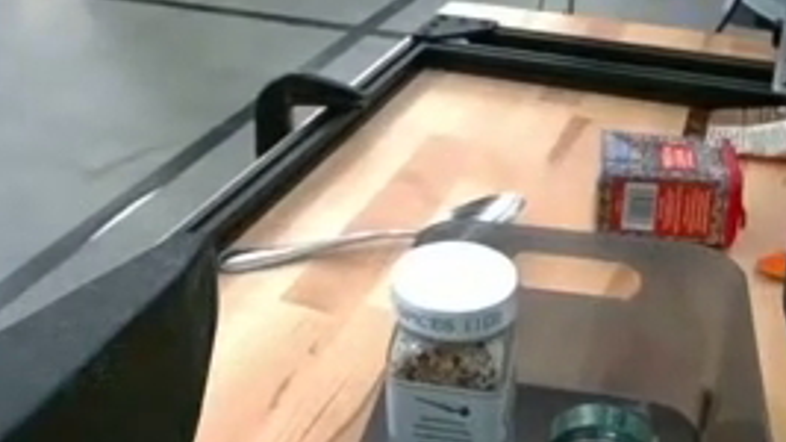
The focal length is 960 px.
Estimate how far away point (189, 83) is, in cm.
294.7
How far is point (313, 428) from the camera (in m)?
0.424
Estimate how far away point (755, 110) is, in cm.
71.5
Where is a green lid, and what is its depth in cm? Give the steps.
Location: (607, 422)
Edges: (553, 424), (655, 439)
Apparent size = √((655 - 553)² + (439 - 424)²) = 103 px
Real size ≈ 3.8 cm
Depth = focal length · real size / apparent size = 960 · 3.8 / 103 = 35.4 cm
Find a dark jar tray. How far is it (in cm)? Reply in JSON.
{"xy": [634, 334], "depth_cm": 41.7}
